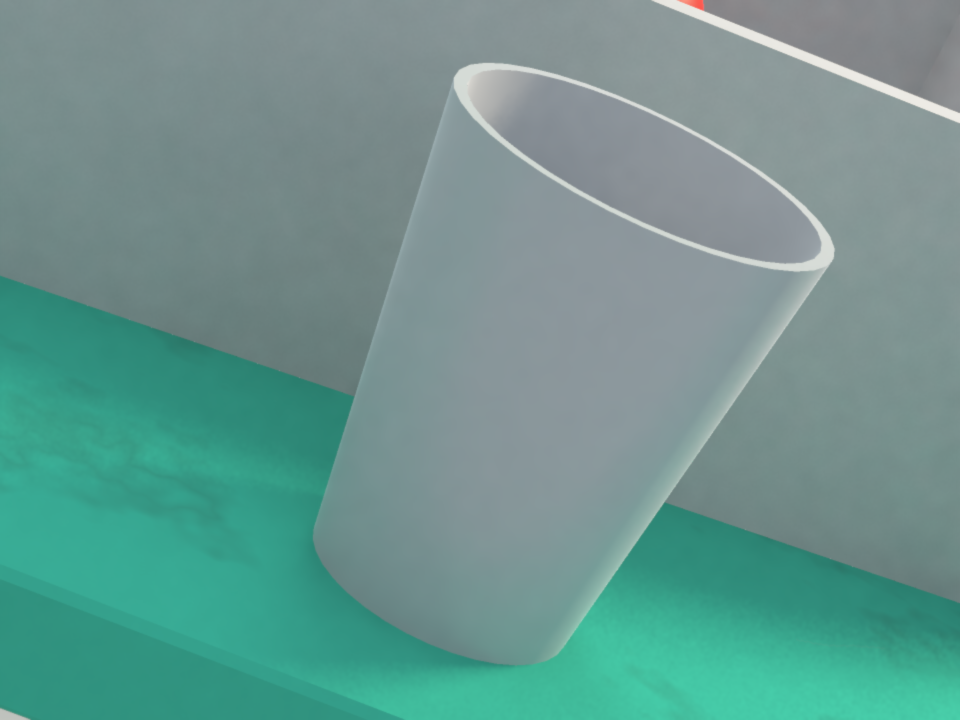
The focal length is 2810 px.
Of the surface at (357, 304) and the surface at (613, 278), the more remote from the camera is the surface at (357, 304).
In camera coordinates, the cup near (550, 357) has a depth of 561 mm.
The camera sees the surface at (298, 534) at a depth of 615 mm.
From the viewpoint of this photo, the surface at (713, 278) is 553 mm away.
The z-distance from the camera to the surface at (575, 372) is 562 mm.
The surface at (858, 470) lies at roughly 725 mm from the camera.
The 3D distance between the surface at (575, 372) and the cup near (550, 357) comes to 6 mm.
